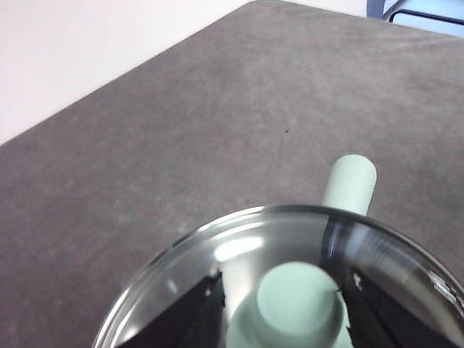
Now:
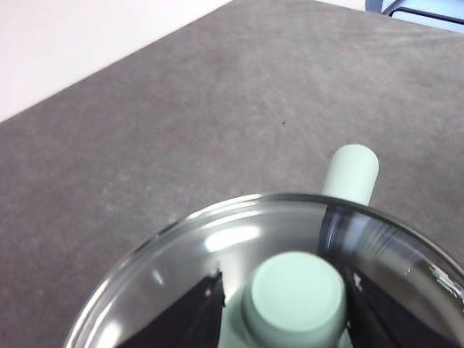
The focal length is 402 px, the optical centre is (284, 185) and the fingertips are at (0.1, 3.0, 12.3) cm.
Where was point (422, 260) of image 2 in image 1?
[419, 268]
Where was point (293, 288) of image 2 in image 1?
[294, 295]
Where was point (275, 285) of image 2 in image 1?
[277, 292]
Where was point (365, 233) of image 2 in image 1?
[365, 242]
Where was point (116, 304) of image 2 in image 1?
[135, 313]
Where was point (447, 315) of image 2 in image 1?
[443, 320]
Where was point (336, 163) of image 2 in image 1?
[336, 173]
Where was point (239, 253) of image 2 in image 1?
[245, 261]
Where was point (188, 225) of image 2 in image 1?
[199, 236]
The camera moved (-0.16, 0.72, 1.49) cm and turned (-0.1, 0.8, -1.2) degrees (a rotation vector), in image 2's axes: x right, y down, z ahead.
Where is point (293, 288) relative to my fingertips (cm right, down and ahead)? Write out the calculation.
In image 1: (294, 295)
Lens distortion: small
Corrected for the turn = (294, 295) rotated by (0.1, -0.8, 1.2) degrees = (286, 294)
Disparity in x = 286 - 293 = -7 px, too small to triangulate
Depth ≈ 11.5 cm
Right of the camera = (x - centre x) × depth / focal length = (293 - 284) × 11.5 / 402 = 0.3 cm
Down from the camera = (y - centre y) × depth / focal length = (288 - 185) × 11.5 / 402 = 2.9 cm
From the fingertips = (right, down, depth) - fingertips = (0.3, 2.9, 11.5) - (0.1, 3.0, 12.3) = (0.2, -0.1, -0.8) cm
Is that point where the fingertips would close? yes
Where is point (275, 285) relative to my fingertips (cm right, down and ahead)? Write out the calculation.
In image 1: (277, 292)
Lens distortion: small
Corrected for the turn = (277, 292) rotated by (0.1, -0.8, 1.2) degrees = (269, 291)
Disparity in x = 269 - 275 = -6 px, too small to triangulate
Depth ≈ 11.5 cm
Right of the camera = (x - centre x) × depth / focal length = (275 - 284) × 11.5 / 402 = -0.3 cm
Down from the camera = (y - centre y) × depth / focal length = (285 - 185) × 11.5 / 402 = 2.9 cm
From the fingertips = (right, down, depth) - fingertips = (-0.3, 2.9, 11.5) - (0.1, 3.0, 12.3) = (-0.4, -0.1, -0.8) cm
Is that point where the fingertips would close? yes
